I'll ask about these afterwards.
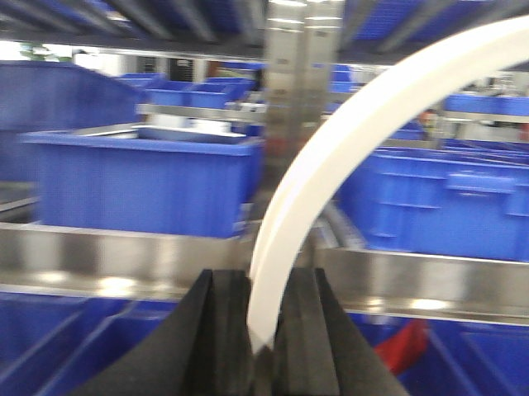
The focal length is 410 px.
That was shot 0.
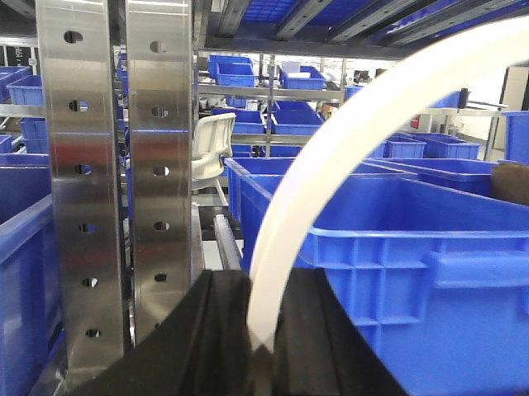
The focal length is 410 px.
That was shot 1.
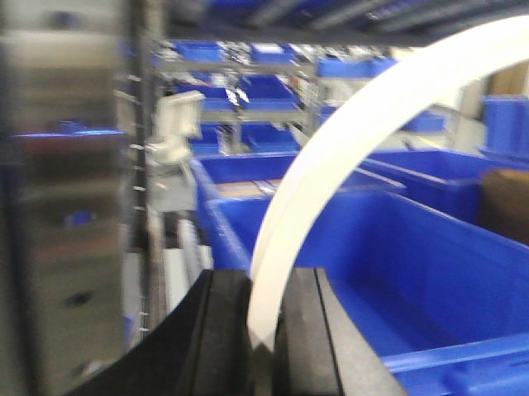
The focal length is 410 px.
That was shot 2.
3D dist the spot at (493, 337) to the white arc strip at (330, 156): 52.0 cm
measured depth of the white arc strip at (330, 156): 8.7 cm
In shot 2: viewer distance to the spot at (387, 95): 9.1 cm
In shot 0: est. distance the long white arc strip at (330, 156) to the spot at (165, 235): 58.4 cm
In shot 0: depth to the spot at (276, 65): 70.8 cm
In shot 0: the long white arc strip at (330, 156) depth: 8.7 cm
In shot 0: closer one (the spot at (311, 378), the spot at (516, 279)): the spot at (311, 378)
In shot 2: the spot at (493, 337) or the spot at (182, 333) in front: the spot at (182, 333)
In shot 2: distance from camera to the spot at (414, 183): 89.3 cm
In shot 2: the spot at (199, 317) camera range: 8.4 cm
